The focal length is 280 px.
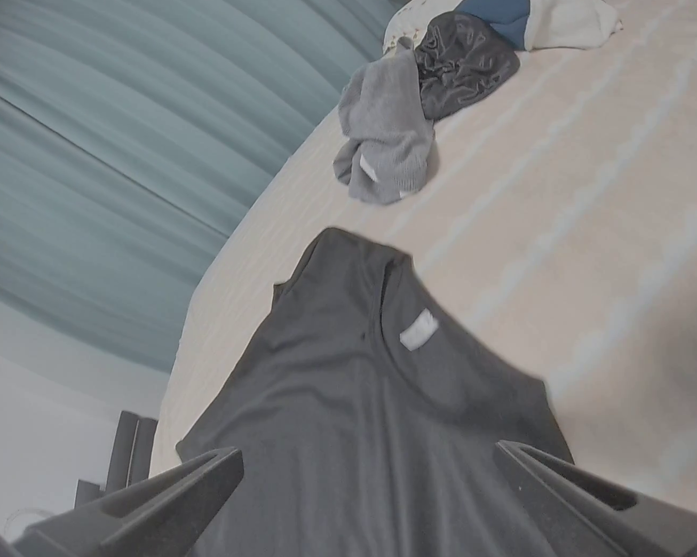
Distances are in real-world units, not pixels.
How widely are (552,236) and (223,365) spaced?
57.3 cm

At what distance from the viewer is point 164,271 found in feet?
5.33

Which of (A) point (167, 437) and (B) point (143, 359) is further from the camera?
(B) point (143, 359)

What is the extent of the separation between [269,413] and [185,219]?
1.52 metres

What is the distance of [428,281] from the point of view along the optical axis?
238 mm

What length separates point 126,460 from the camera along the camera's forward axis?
147.2 centimetres

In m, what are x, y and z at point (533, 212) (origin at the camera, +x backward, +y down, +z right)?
(-0.191, -0.055, 0.145)

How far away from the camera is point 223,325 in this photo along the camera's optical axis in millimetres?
640

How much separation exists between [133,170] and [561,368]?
1.81 m

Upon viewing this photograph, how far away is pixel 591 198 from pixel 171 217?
1.78 metres

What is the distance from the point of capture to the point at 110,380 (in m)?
1.79

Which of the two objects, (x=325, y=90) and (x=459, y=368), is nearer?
(x=459, y=368)

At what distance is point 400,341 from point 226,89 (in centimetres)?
147.9

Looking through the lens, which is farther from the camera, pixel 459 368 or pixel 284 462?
pixel 284 462

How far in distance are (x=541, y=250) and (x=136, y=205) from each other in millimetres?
1832

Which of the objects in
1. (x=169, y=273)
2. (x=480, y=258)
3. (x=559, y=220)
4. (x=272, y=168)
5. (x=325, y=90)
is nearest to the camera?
(x=559, y=220)

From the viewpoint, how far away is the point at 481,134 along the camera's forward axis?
285mm

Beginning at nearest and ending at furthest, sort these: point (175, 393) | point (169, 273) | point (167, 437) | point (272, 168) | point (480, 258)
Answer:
point (480, 258)
point (167, 437)
point (175, 393)
point (272, 168)
point (169, 273)

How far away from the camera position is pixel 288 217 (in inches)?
25.83

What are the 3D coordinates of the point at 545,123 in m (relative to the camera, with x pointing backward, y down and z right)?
(-0.221, -0.160, 0.192)

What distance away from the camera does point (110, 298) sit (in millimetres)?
1636

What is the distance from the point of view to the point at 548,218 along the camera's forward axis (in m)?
0.18

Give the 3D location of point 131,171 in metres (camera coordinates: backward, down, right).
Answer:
(-1.239, -0.605, -1.165)
